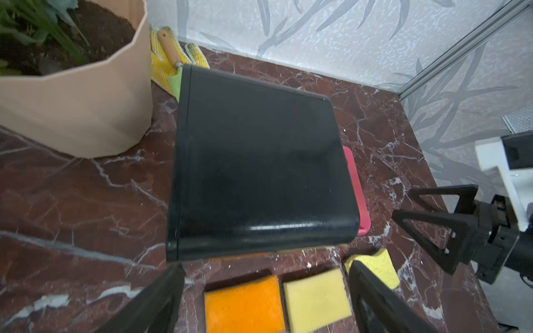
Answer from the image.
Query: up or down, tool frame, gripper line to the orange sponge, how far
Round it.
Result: Down 21 centimeters
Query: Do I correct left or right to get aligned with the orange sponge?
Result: Left
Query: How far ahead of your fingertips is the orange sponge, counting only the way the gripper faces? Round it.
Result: ~9 centimeters
